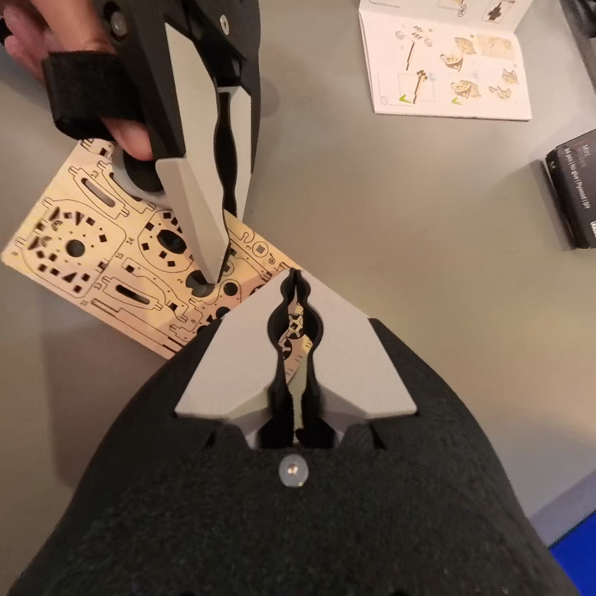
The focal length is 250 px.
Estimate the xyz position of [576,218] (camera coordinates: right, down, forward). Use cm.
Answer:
(24.3, -7.0, 21.8)

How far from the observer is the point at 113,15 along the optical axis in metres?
0.08

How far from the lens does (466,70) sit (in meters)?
0.22

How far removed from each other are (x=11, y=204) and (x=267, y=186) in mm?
148

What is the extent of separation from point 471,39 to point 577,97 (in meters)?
0.13

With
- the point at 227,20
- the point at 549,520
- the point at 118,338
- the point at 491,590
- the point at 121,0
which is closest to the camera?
the point at 491,590

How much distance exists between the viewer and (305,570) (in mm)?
38

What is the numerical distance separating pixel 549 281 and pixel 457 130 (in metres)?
0.16

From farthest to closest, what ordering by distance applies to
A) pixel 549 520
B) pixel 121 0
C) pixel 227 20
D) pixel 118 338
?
pixel 549 520
pixel 118 338
pixel 227 20
pixel 121 0

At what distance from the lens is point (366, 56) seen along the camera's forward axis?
0.669 feet

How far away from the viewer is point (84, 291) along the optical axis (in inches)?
5.54

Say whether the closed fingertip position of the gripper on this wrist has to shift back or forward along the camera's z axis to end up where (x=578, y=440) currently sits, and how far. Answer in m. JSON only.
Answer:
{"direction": "forward", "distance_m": 0.060}

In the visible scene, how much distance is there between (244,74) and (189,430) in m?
0.17

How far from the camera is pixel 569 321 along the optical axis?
0.23m

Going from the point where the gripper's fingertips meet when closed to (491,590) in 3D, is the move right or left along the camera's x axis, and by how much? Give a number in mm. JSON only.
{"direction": "right", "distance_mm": 29}

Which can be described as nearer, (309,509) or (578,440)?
(309,509)

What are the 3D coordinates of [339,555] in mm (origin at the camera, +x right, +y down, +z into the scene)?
(7, 41, 40)

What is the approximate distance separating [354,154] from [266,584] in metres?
0.23

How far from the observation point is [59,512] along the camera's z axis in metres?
0.13

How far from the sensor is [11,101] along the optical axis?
14.7 cm

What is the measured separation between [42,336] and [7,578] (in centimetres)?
12.0

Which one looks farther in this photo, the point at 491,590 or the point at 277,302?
the point at 277,302

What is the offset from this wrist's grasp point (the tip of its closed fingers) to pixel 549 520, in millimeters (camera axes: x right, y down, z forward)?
(199, 191, 45)

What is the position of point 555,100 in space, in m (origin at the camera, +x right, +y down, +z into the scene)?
(0.257, -0.197, 0.250)

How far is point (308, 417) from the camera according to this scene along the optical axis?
166mm

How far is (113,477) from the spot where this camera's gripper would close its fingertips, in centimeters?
11.9
